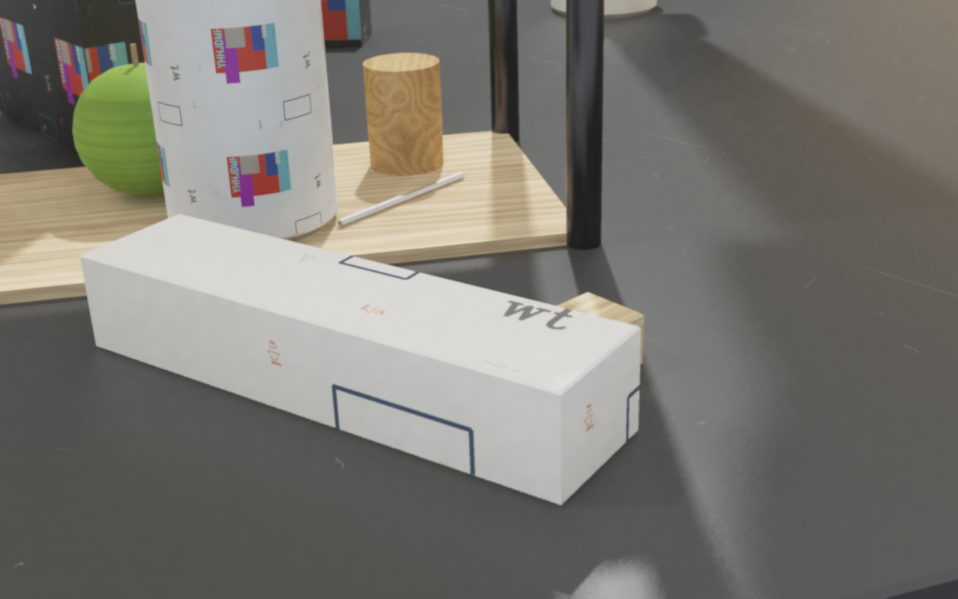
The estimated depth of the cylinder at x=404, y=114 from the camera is 22.6 inches.
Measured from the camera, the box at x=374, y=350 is 14.0 inches away.
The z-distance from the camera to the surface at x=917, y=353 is 16.3 inches.
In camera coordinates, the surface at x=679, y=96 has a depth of 28.4 inches.
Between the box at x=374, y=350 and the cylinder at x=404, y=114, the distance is 9.5 inches.
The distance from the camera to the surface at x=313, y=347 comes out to 14.6 inches.
